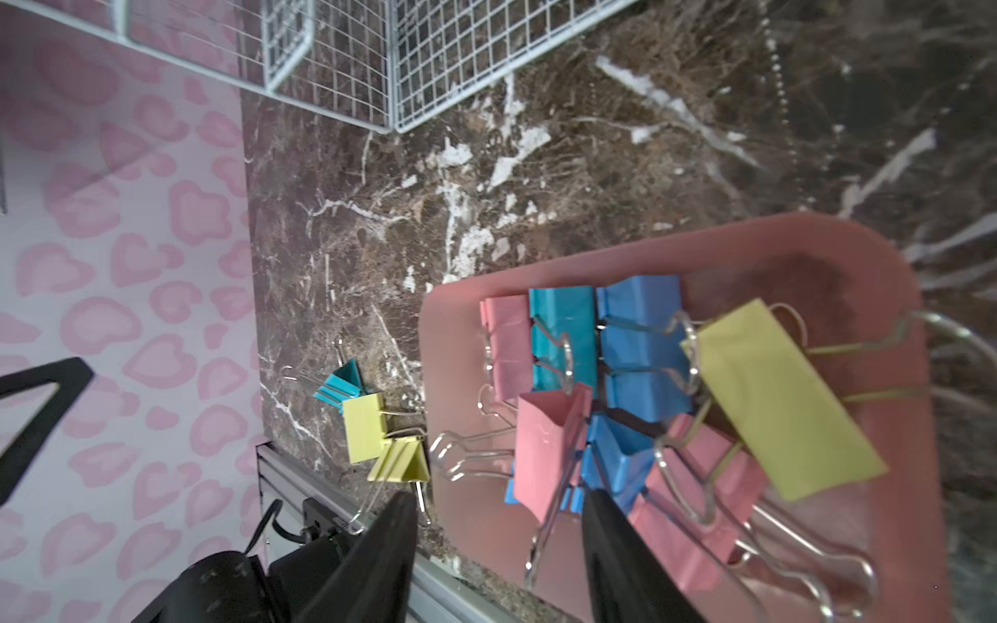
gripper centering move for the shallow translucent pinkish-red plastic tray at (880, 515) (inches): 5 to the right, 1 down
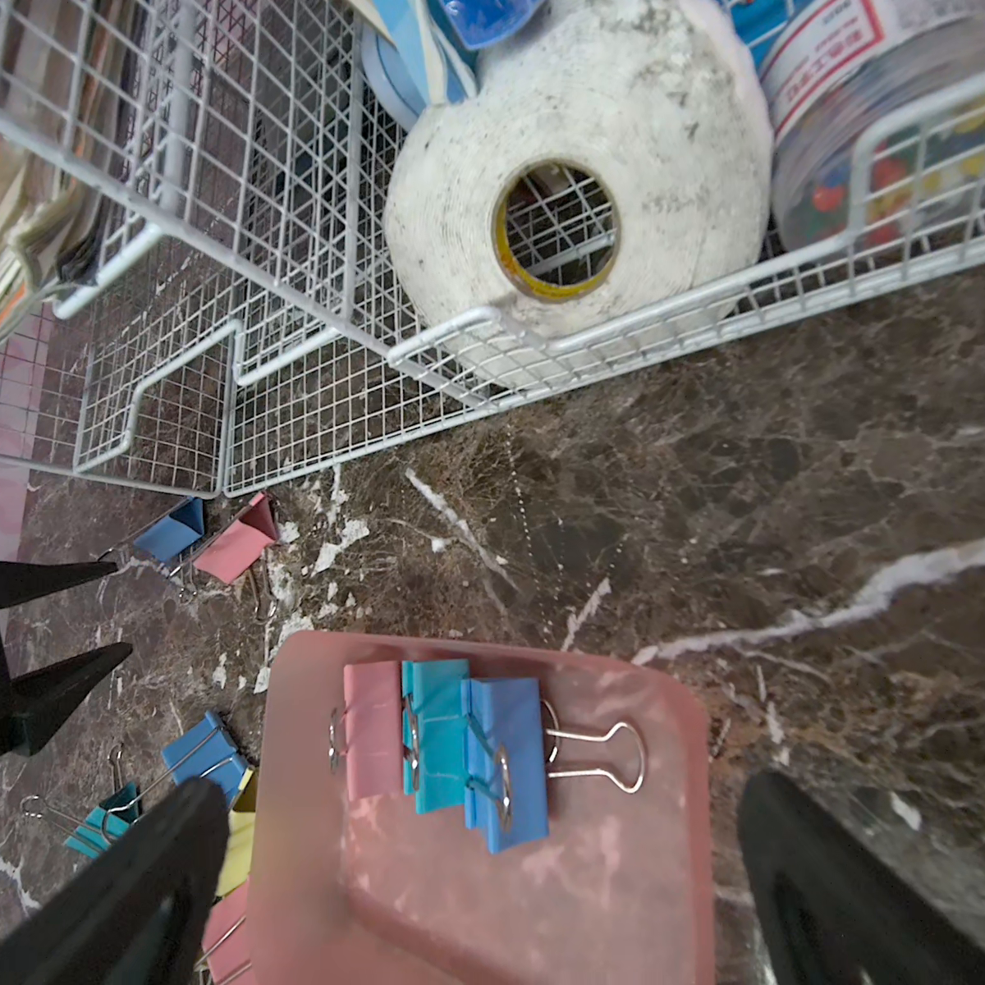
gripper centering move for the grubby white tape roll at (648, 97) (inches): 2 to the right, 4 up
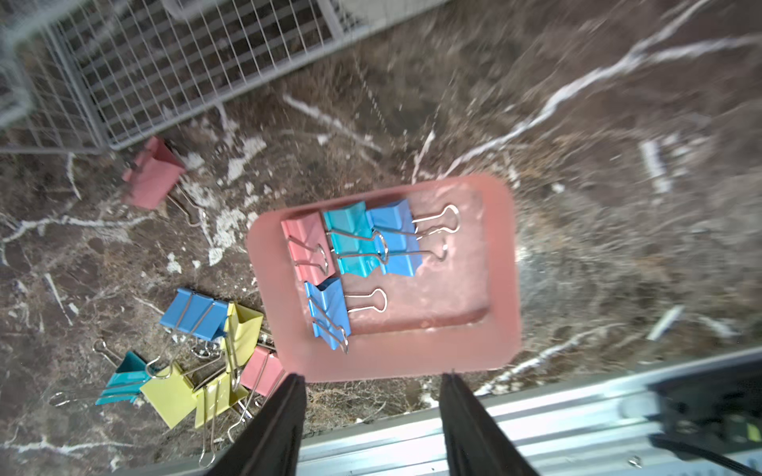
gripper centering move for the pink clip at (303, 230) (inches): 2 to the left, 0 up
